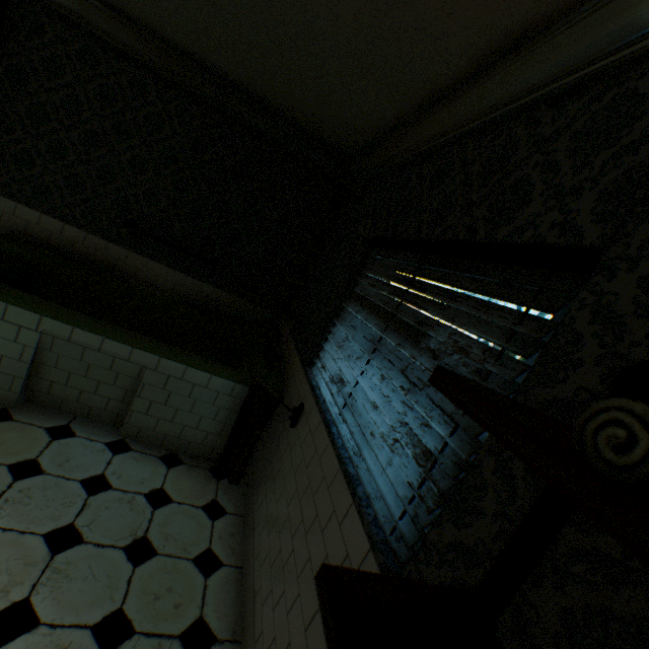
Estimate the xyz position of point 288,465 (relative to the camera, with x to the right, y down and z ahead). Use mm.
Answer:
(-240, 942, 2160)

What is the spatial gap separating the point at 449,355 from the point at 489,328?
18cm

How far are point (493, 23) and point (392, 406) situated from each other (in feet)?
5.56

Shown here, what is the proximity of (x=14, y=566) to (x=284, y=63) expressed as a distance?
349 cm

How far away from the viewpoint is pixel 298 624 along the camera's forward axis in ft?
4.53

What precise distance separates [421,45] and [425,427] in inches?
73.6

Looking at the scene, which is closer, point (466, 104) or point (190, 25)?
point (466, 104)

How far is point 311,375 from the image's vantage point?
2.50m

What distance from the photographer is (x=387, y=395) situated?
151 centimetres

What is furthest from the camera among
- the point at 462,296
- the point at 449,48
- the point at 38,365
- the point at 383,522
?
the point at 38,365

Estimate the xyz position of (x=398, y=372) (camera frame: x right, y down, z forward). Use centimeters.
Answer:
(35, 23, 155)

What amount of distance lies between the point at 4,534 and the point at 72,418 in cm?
105

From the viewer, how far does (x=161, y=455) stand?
8.86ft

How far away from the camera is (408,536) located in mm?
1090

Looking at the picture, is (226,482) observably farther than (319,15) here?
Yes

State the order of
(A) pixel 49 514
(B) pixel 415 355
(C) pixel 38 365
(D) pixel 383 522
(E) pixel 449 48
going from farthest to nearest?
(C) pixel 38 365
(A) pixel 49 514
(E) pixel 449 48
(B) pixel 415 355
(D) pixel 383 522

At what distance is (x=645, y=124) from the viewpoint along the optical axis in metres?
0.89

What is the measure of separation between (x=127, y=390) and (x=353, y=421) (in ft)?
6.52

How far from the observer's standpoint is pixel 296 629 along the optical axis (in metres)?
1.38

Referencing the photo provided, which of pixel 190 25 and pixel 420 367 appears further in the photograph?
pixel 190 25

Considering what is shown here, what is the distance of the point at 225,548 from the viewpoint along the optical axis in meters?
2.21

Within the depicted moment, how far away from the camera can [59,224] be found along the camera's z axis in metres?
3.43

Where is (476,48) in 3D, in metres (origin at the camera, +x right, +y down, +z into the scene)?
(0.71, -1.29, 1.52)
